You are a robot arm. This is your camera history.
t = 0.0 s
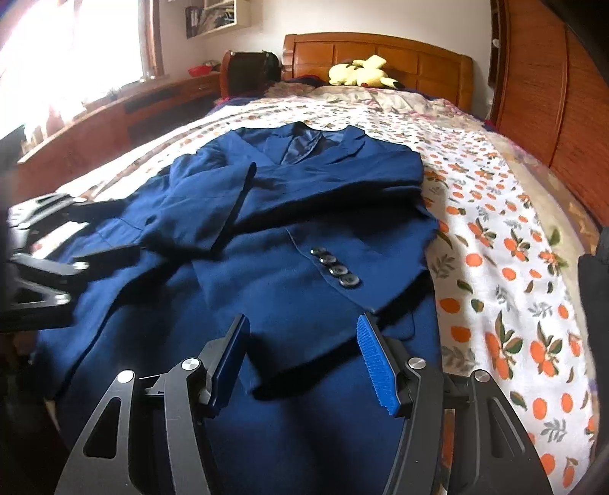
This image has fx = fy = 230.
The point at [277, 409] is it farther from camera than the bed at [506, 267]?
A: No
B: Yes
A
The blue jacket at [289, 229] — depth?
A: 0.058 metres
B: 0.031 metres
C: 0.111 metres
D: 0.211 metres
D
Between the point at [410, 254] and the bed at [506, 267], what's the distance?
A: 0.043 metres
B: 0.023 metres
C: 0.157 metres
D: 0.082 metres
C
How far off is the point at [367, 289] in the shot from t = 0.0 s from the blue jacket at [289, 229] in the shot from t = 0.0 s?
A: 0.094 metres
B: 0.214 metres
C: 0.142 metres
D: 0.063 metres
A
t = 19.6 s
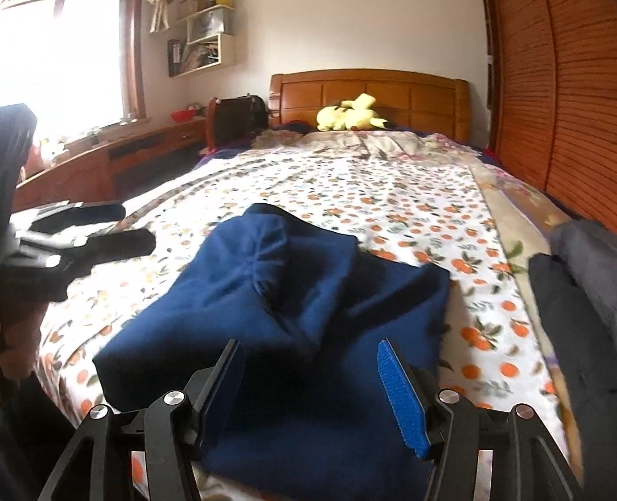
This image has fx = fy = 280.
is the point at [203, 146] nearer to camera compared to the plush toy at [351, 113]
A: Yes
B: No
B
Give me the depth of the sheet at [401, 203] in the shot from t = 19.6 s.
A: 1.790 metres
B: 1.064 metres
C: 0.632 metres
C
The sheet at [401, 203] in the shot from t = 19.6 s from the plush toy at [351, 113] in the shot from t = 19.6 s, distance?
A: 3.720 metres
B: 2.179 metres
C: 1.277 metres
C
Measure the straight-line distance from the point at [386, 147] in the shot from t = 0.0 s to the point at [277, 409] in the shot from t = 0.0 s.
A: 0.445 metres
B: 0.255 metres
A
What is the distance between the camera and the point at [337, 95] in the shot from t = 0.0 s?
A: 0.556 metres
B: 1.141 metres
B
